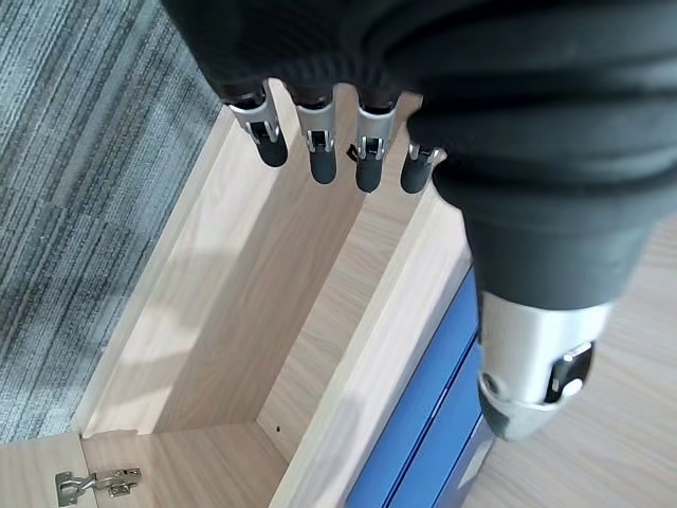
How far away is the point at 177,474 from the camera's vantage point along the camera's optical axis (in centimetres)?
50.1

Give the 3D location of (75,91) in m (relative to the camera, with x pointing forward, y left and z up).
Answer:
(0.403, 0.330, 0.219)

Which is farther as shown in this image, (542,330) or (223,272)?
(223,272)

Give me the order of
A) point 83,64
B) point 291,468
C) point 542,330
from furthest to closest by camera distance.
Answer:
1. point 83,64
2. point 291,468
3. point 542,330

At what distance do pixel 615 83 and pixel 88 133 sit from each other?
1.797 feet

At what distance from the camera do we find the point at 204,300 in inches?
21.24

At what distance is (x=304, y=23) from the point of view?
0.056 metres

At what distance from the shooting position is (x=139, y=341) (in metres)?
0.489

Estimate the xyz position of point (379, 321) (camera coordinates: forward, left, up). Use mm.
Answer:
(269, -27, -41)

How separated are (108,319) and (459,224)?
520 mm

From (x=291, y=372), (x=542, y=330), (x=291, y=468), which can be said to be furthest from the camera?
(x=291, y=372)

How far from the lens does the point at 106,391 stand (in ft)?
1.561

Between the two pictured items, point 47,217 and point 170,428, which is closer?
point 47,217

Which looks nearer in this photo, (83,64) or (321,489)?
(321,489)

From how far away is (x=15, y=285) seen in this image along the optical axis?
1.387 ft

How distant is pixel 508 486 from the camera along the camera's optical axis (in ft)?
1.593

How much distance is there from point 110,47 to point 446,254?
1.573ft

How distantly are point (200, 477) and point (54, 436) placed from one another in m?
0.216

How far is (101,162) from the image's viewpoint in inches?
17.32

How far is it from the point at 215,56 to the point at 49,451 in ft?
2.025

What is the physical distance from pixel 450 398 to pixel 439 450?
0.051 m

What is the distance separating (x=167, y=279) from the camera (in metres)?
0.490

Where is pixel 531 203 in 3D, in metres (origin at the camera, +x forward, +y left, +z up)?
(0.049, -0.028, 0.010)
